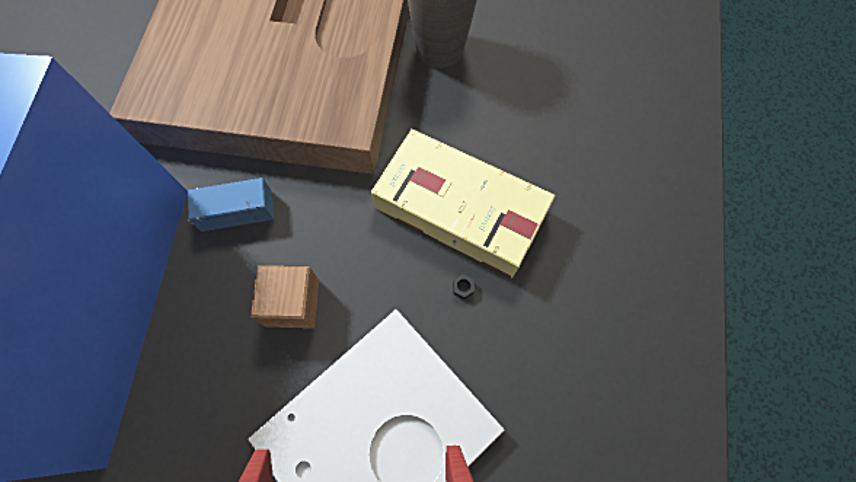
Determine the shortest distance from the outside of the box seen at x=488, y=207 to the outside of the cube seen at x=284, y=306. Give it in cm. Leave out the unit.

6

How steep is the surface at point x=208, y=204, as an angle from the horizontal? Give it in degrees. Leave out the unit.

0

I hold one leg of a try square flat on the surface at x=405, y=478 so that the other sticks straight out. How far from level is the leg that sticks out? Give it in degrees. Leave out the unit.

90

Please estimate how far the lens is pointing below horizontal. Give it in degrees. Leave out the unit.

70

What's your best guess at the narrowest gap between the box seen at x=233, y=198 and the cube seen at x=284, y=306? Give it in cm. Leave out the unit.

4

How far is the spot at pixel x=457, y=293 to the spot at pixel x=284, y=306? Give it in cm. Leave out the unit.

10

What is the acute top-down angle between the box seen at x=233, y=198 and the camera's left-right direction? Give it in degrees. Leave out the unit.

10

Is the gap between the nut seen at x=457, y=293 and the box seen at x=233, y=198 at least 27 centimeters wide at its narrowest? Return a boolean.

false

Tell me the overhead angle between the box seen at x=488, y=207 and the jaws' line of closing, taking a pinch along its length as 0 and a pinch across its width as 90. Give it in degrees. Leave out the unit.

31

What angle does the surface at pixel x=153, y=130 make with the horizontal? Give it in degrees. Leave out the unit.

89

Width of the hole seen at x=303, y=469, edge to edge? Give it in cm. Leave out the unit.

1

